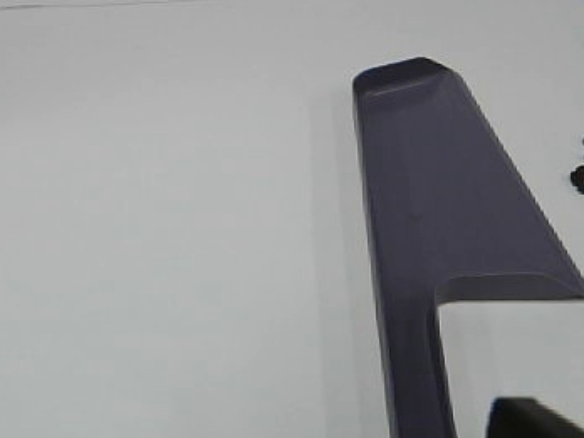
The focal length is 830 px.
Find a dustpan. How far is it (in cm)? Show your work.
Position in the image: (455, 249)
Edges: (377, 305), (582, 280)
Span in pixels = √((582 − 377)² + (305 − 280)²) = 207 px
Actual span ≈ 11.2 cm
Distance from the camera = focal length × actual span / span in pixels = 830 × 11.2 / 207 = 44.9 cm
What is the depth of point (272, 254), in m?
0.478
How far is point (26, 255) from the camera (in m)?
0.489
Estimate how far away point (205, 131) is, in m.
0.556
